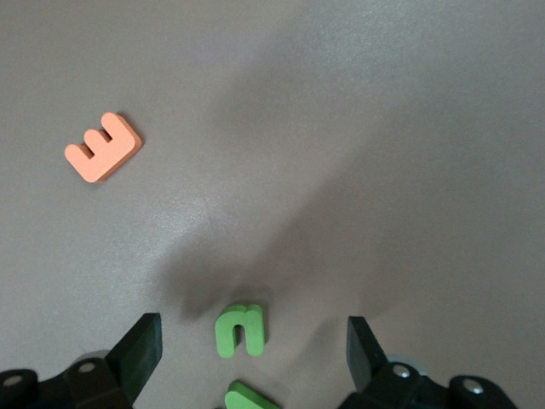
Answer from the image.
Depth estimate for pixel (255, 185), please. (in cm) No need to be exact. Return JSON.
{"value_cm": 16}

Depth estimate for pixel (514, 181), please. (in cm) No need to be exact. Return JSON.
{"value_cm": 16}

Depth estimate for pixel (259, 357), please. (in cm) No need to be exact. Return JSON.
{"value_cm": 17}

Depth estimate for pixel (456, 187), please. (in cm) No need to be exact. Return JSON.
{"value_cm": 16}

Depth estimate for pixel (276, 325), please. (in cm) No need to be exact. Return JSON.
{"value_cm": 17}

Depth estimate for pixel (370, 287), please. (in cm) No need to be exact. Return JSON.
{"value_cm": 17}

